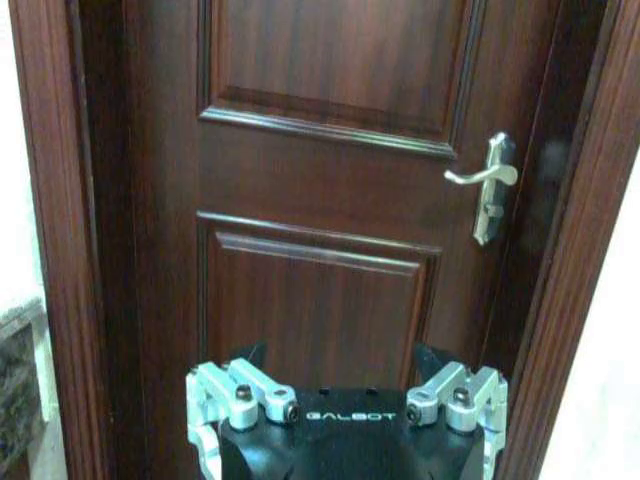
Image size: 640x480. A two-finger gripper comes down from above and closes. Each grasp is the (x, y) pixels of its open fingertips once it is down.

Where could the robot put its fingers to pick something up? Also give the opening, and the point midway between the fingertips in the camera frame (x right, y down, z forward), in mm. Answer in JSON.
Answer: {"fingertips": [[472, 186], [474, 159]], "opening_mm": 35, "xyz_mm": [250, -88, 542]}

